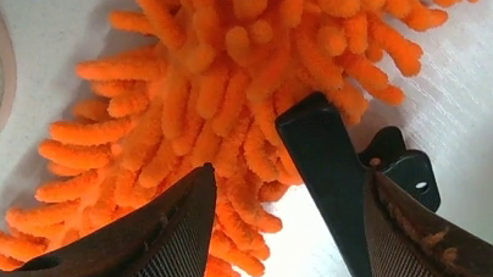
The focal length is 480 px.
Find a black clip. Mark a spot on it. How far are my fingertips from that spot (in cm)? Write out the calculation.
Where the fingertips would meet: at (289, 181), depth: about 14.9 cm
Black clip: at (313, 131), depth: about 15.7 cm
Ahead = object depth - fingertip depth = 15.7 - 14.9 = 0.8 cm
Right of the fingertips: about 0.8 cm
Down from the fingertips: about -1.5 cm
Straight-line distance = sqrt(ahead^2 + right^2 + down^2) = sqrt(0.8^2 + 0.8^2 + (-1.5)^2) = 1.9 cm
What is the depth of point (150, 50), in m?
0.169
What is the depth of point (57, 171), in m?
0.185
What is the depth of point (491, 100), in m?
0.194
